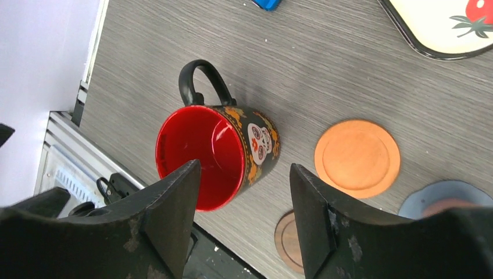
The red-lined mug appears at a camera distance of thirty-three centimetres.
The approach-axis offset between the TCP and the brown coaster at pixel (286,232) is three centimetres.
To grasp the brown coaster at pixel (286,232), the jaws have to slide right.
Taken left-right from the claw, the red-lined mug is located three centimetres to the left.
